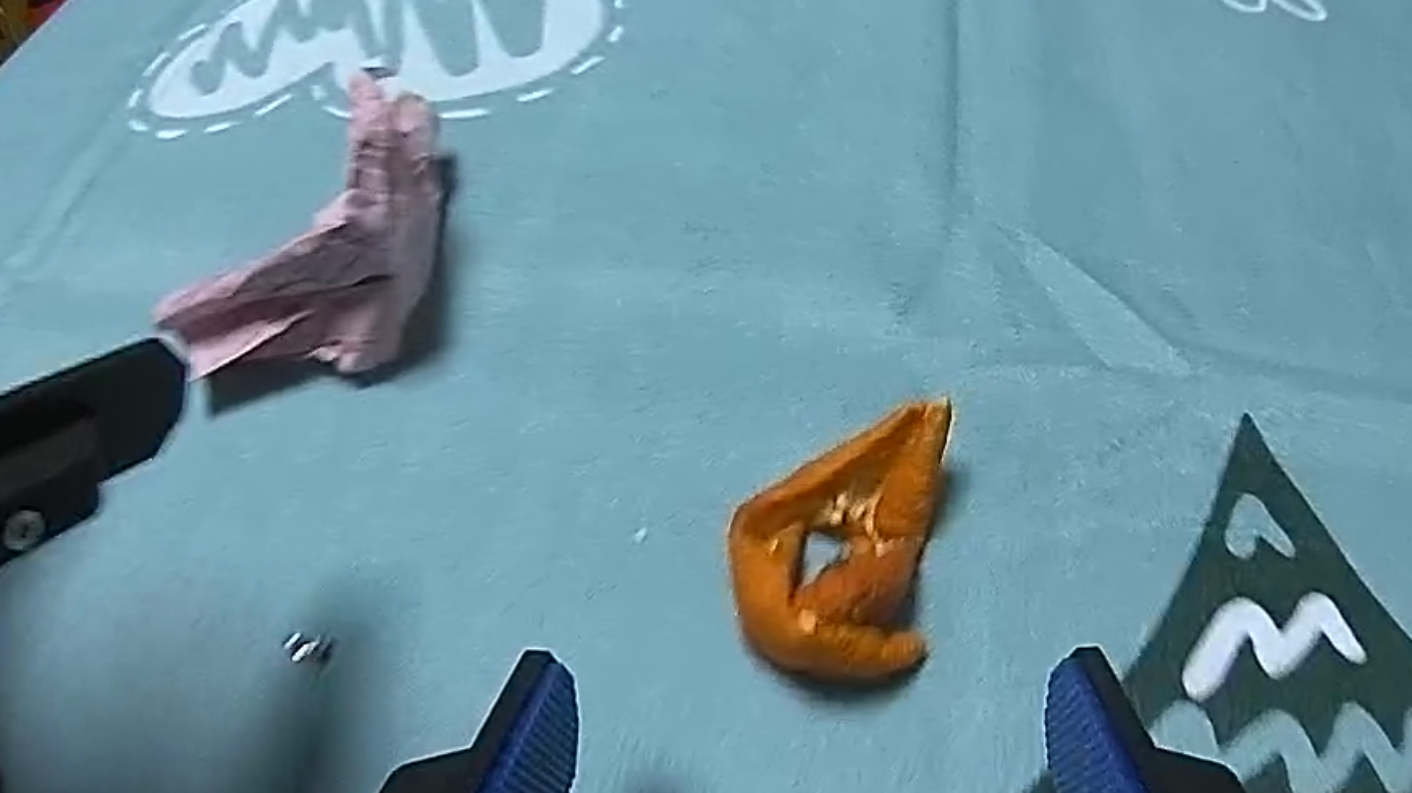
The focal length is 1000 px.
Q: I'd like the distance from the camera to the orange peel located at (845,549). I need it in cm.
A: ~16.1 centimeters
Q: Can you estimate how wide the orange peel located at (845,549) actually is in cm?
A: ~3.3 centimeters
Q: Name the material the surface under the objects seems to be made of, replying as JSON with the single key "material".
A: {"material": "fabric"}
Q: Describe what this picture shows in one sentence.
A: A gripper with blue-padded fingers is over a teal printed cloth holding a curled piece of orange peel, while another black gripper at the left is by a crumpled piece of pink paper.
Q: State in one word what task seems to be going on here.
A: Cleaning
